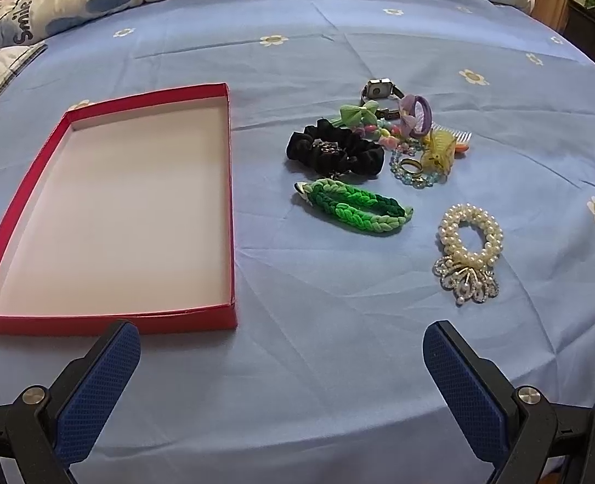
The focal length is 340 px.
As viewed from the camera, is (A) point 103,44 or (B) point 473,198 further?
(A) point 103,44

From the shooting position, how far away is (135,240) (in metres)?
0.240

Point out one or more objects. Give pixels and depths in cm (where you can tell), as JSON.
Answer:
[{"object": "green braided band", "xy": [353, 206]}, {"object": "blue bedsheet", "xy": [353, 47], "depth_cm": 46.6}, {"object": "heaped jewelry", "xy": [386, 140], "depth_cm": 31.3}, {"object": "red box", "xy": [112, 206], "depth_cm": 26.2}, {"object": "black scrunchie", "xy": [331, 151], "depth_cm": 28.2}, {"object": "pearl scrunchie", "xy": [469, 235], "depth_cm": 24.5}]

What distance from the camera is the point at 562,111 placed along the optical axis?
40.5 cm

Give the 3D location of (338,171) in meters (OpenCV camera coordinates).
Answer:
(0.035, -0.060, 0.285)

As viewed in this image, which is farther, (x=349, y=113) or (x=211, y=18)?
(x=211, y=18)

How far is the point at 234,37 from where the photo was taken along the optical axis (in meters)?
0.488

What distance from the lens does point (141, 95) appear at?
0.342 m

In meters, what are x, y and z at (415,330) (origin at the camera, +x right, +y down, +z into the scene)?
(0.074, 0.056, 0.198)

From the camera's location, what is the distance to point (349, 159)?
281 millimetres

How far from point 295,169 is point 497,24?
847mm

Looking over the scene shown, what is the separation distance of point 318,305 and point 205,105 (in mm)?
276

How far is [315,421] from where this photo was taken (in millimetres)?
164

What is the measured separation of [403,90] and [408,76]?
0.049m

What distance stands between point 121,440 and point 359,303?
169 millimetres

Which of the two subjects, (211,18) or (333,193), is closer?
(333,193)

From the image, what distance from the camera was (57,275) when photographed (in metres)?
0.215

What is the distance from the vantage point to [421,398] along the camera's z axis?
0.556 ft
